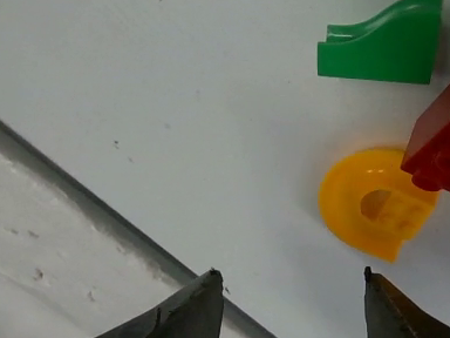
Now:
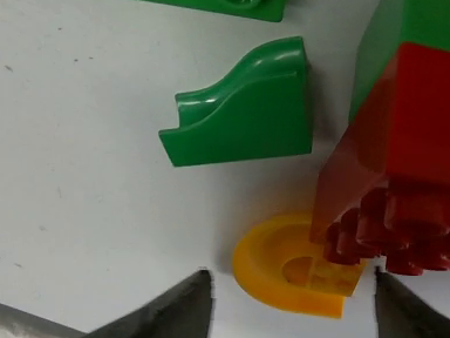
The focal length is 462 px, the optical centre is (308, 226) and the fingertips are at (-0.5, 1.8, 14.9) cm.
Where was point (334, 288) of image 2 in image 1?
[397, 228]
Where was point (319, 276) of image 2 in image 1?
[389, 213]
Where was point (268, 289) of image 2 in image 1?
[342, 220]
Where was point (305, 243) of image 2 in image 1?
[390, 174]
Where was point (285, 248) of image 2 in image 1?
[369, 179]
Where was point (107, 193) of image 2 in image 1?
[238, 102]
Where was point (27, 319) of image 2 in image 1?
[112, 218]
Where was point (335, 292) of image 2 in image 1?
[397, 233]
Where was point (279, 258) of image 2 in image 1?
[361, 189]
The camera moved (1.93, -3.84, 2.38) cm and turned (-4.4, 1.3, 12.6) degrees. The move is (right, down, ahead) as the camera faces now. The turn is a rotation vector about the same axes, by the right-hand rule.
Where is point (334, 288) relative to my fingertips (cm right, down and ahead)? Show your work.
Same point in image 1: (397, 228)
Lens distortion: small
Corrected for the turn = (397, 228) rotated by (4.4, -1.3, -12.6) degrees = (381, 174)
Disparity in y = 174 − 288 = -114 px
Pixels from centre = 174 − 226 = -52 px
Depth = (focal length × move down − pixels from centre × move ahead) ÷ disparity = (462 × (-3.84) − (-52) × 2.38) ÷ (-114) = (-1774.08 − (-123.76)) ÷ (-114) = -1650.32 ÷ (-114) = 14.5 cm
Right of the camera = (x − centre x) × depth ÷ focal length = (334 − 308) × 14.5 ÷ 462 = 0.8 cm
Down from the camera = (y − centre y) × depth ÷ focal length = (288 − 226) × 14.5 ÷ 462 = 1.9 cm
Offset = (right, down, depth) − fingertips = (0.8, 1.9, 14.5) − (-0.5, 1.8, 14.9) = (1.3, 0.1, -0.4) cm
If I closed now, would that point be between the fingertips? yes
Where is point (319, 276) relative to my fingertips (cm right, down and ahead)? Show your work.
Same point in image 1: (389, 213)
Lens distortion: small
Corrected for the turn = (389, 213) rotated by (4.4, -1.3, -12.6) degrees = (370, 161)
Disparity in y = 161 − 276 = -115 px
Pixels from centre = 161 − 226 = -65 px
Depth = (focal length × move down − pixels from centre × move ahead) ÷ disparity = (462 × (-3.84) − (-65) × 2.38) ÷ (-115) = (-1774.08 − (-154.7)) ÷ (-115) = -1619.38 ÷ (-115) = 14.1 cm
Right of the camera = (x − centre x) × depth ÷ focal length = (319 − 308) × 14.1 ÷ 462 = 0.3 cm
Down from the camera = (y − centre y) × depth ÷ focal length = (276 − 226) × 14.1 ÷ 462 = 1.5 cm
Offset = (right, down, depth) − fingertips = (0.3, 1.5, 14.1) − (-0.5, 1.8, 14.9) = (0.8, -0.3, -0.8) cm
If I closed now, would that point be between the fingertips? yes
